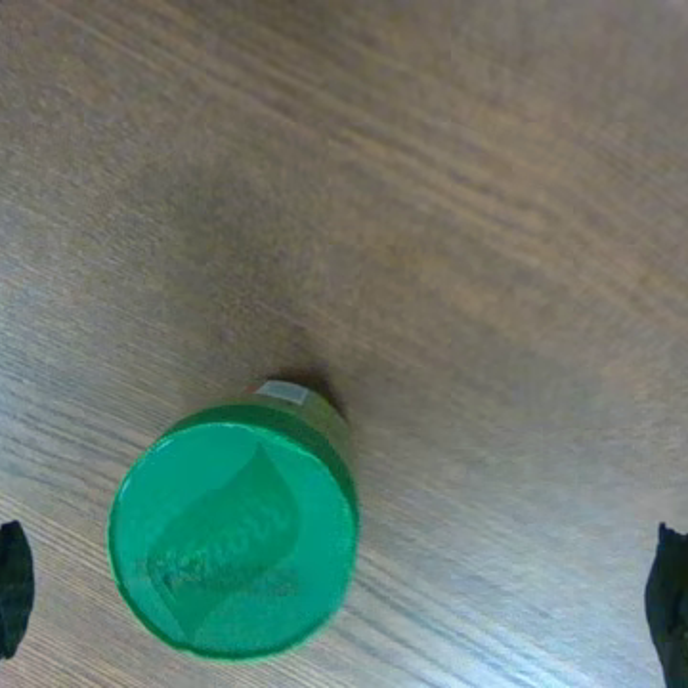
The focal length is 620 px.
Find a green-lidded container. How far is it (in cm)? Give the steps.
Position in the image: (234, 518)
Edges: (108, 539), (356, 507)
Apparent size = sqrt((356 - 108)^2 + (539 - 507)^2) = 250 px
Real size: about 6.5 cm
Distance from the camera = focal length * real size / apparent size = 620 * 6.5 / 250 = 16.1 cm
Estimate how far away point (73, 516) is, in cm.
24.9
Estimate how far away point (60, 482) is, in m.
0.248
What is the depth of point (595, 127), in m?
0.229
